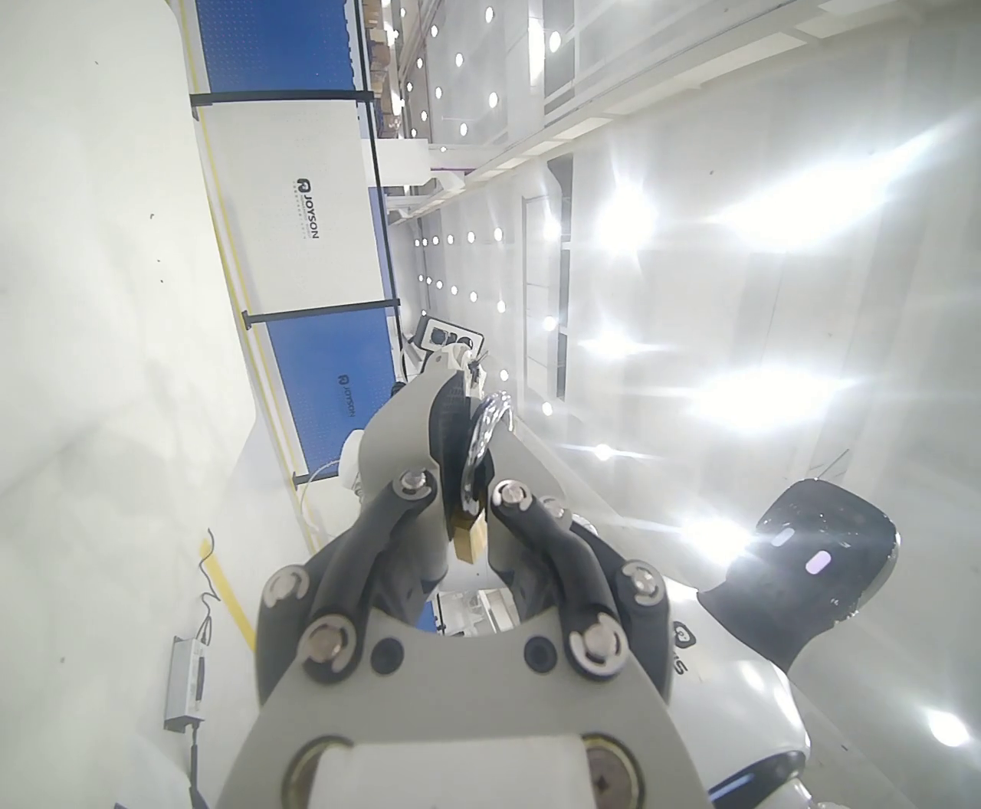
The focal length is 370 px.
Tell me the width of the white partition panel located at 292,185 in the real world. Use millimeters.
About 980 millimetres

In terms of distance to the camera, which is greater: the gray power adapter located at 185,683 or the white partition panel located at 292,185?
The white partition panel

